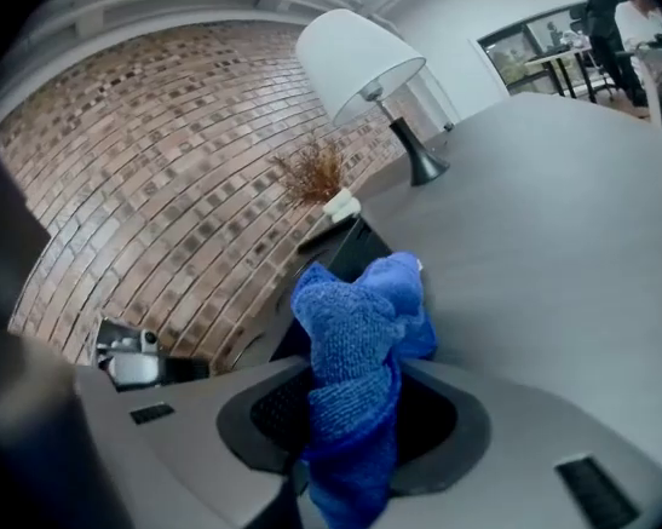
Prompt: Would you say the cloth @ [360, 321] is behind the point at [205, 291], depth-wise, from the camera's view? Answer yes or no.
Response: no

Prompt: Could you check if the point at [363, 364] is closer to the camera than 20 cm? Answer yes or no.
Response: yes

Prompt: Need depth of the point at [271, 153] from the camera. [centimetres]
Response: Somewhere near 72.6 cm.

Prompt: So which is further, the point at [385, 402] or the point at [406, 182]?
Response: The point at [406, 182] is the more distant one.

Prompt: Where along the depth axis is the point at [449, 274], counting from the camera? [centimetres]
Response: About 14.5 cm.

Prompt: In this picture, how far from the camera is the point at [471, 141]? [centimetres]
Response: Estimated at 30.6 cm.

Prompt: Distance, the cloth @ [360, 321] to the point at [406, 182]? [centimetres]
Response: Estimated: 44.0 cm.

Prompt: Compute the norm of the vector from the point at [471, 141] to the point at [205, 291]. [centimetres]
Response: Looks like 85.2 cm.

